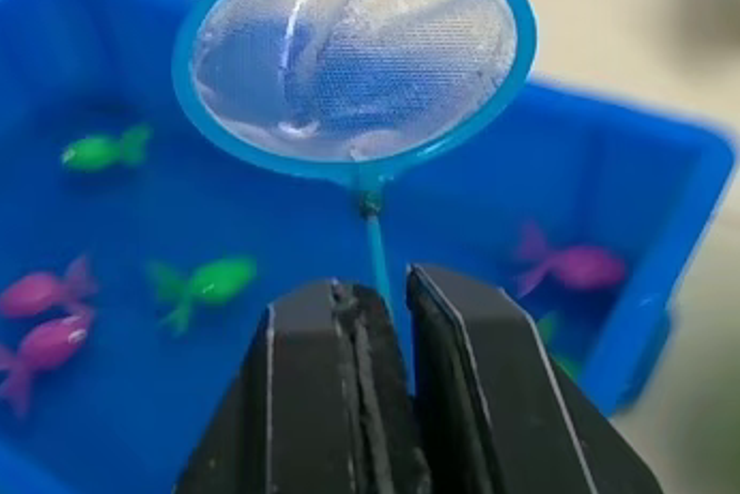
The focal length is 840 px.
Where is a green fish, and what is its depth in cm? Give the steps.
Position in the image: (88, 155)
Edges: (60, 161), (146, 143)
Apparent size = √((146 - 60)² + (161 - 143)²) = 88 px
Actual size ≈ 3.8 cm
Depth = focal length · actual size / apparent size = 840 · 3.8 / 88 = 36.3 cm
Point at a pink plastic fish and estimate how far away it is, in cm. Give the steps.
Position in the image: (587, 268)
Edges: (520, 260), (621, 260)
Apparent size = 621 - 520 = 101 px
Actual size ≈ 3.2 cm
Depth = focal length · actual size / apparent size = 840 · 3.2 / 101 = 26.6 cm
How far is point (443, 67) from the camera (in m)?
0.18
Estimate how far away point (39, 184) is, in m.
0.37
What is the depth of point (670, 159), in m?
0.25
